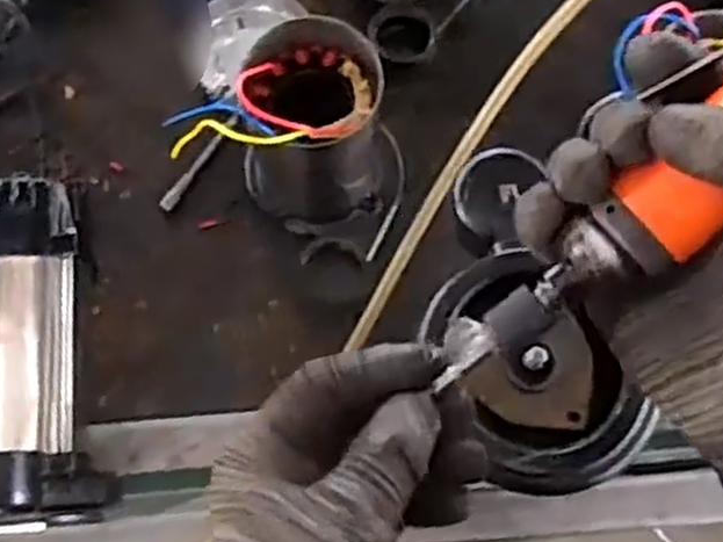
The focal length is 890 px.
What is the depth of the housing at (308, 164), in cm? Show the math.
Edge pixels: (312, 15), (314, 226)
Real span: about 15.3 cm
Span in pixels = sqrt((314 - 312)^2 + (226 - 15)^2) = 211 px
Distance = focal length * real span / span in pixels = 890 * 15.3 / 211 = 64.5 cm
